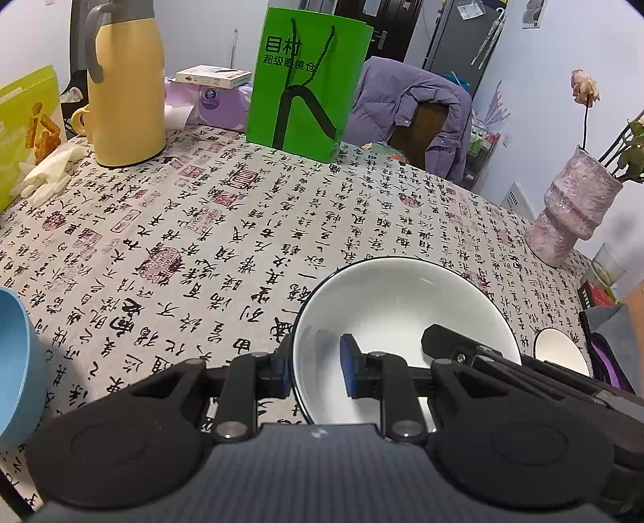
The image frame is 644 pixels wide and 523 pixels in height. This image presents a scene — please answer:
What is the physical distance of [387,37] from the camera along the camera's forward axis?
3.434 metres

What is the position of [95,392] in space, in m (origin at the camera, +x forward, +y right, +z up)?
(0.194, -0.198, -0.109)

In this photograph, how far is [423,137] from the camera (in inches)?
41.17

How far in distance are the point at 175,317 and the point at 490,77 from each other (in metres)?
2.914

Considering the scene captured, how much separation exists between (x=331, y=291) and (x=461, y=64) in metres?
3.106

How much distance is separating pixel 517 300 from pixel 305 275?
1.104 ft

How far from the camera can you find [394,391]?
0.078m

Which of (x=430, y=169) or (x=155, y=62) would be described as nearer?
(x=155, y=62)

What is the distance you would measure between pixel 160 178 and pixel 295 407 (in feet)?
1.248

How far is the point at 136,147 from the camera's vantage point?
0.410m

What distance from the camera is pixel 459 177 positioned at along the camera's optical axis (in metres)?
1.145

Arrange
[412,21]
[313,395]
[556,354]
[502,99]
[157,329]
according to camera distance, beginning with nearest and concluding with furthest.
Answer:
[313,395]
[157,329]
[556,354]
[502,99]
[412,21]

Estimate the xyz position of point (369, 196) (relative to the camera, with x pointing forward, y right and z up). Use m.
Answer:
(0.493, 0.083, 0.121)

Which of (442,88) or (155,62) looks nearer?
(155,62)

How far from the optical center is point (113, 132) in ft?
1.207

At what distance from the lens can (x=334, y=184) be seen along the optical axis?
49.2cm

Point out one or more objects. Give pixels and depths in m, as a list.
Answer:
- pink vase (572, 217): 0.416 m
- patterned tablecloth (201, 241): 0.344 m
- purple jacket (411, 112): 1.011 m
- yellow thermos jug (125, 88): 0.326 m
- small white bowl (562, 350): 0.280 m
- green paper bag (306, 80): 0.445 m

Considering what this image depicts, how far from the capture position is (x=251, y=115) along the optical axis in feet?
1.678
